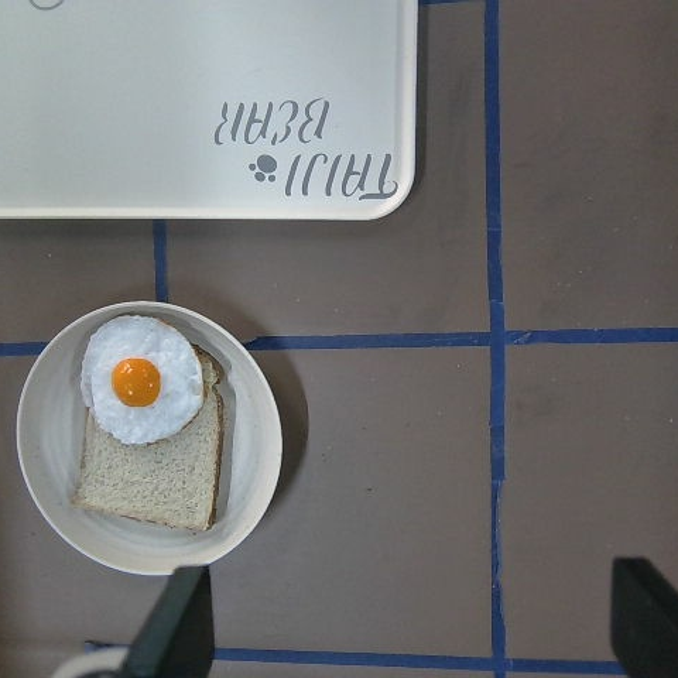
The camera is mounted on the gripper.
**Question:** Lateral shift needed to align the end effector with the fried egg?
**Answer:** Left 6.5 inches

**Question:** How far must the fingertips go to be at the plate @ column 125, row 544?
**Answer:** Approx. 15.2 inches

**Question:** By how much should the gripper move forward to bring its tips level with the fried egg?
**Answer:** Approx. 11.8 inches

